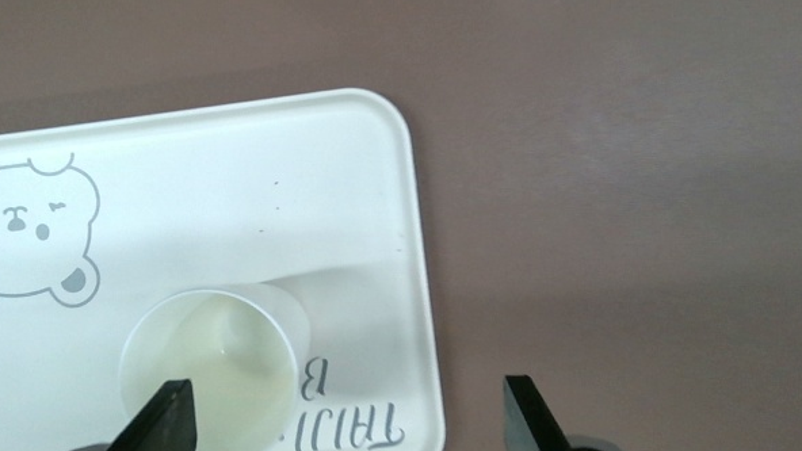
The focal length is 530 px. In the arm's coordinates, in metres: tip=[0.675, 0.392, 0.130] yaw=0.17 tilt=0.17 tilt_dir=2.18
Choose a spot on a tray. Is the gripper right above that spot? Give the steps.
Tray: pixel (84, 224)
Where the gripper would land: (379, 310)
Error right in the image ≈ -0.172 m
Error up in the image ≈ 0.052 m
Image right, in the arm's axes = (cos(yaw), sin(yaw)) = (cos(0.17), sin(0.17)) = (0.986, 0.169)
Image up, in the arm's axes = (-sin(yaw), cos(yaw)) = (-0.169, 0.986)
Move = error right × image right + error up × image up = -0.172 × (0.986, 0.169) + 0.052 × (-0.169, 0.986) = (-0.178, 0.022) m
Goal = tip + move = (0.675, 0.392) + (-0.178, 0.022) = (0.497, 0.414) m
Distance to move = √((-0.178)² + 0.022²) = 0.179 m
Lined up (within 0.02 m)? 0.179 ≥ 0.02, so no
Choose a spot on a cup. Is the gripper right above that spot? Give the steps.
Cup: pixel (232, 339)
Where the gripper would land: (379, 310)
Error right in the image ≈ -0.085 m
Error up in the image ≈ -0.015 m
Image right, in the arm's axes = (cos(yaw), sin(yaw)) = (cos(0.17), sin(0.17)) = (0.986, 0.169)
Image up, in the arm's axes = (-sin(yaw), cos(yaw)) = (-0.169, 0.986)
Move = error right × image right + error up × image up = -0.085 × (0.986, 0.169) + (-0.015) × (-0.169, 0.986) = (-0.081, -0.029) m
Goal = tip + move = (0.675, 0.392) + (-0.081, -0.029) = (0.594, 0.363) m
Distance to move = √((-0.081)² + (-0.029)²) = 0.086 m
Lined up (within 0.02 m)? 0.086 ≥ 0.02, so no
